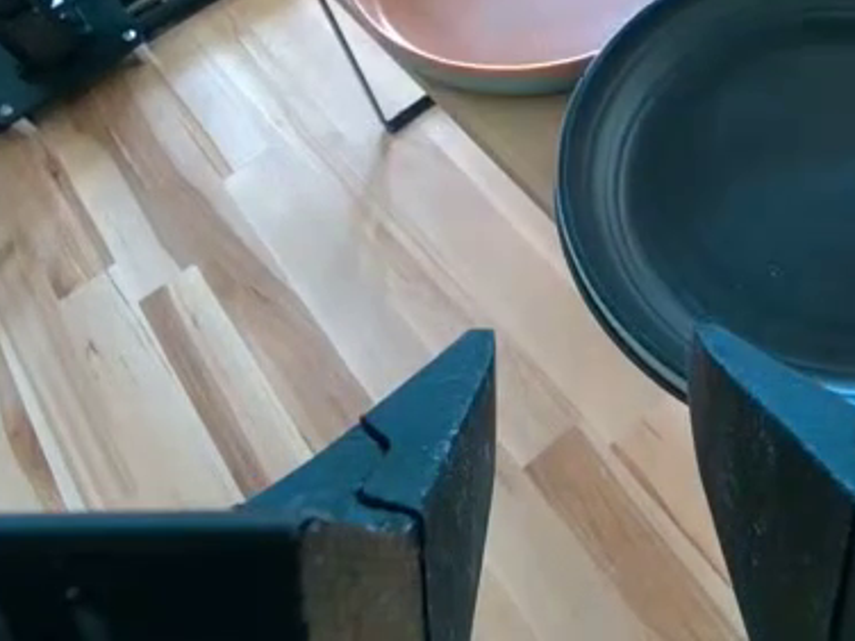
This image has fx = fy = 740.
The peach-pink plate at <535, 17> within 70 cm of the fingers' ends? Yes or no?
yes
